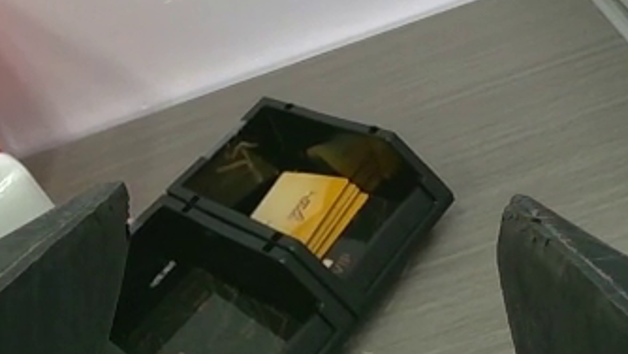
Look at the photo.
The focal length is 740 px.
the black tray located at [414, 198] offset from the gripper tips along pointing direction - 213 mm.
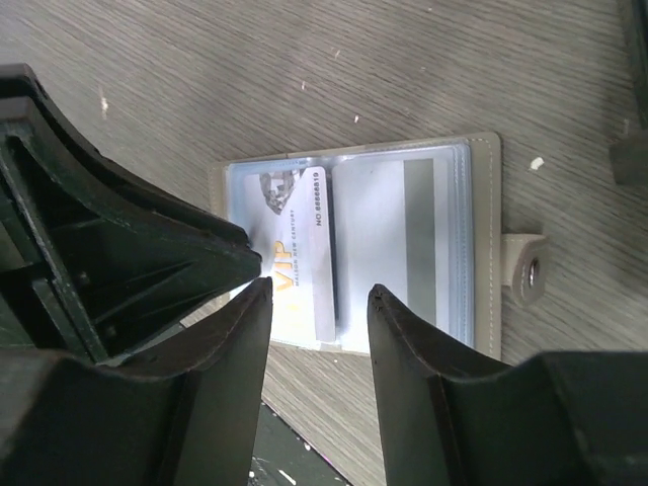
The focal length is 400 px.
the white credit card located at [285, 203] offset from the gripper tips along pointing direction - 58 mm.
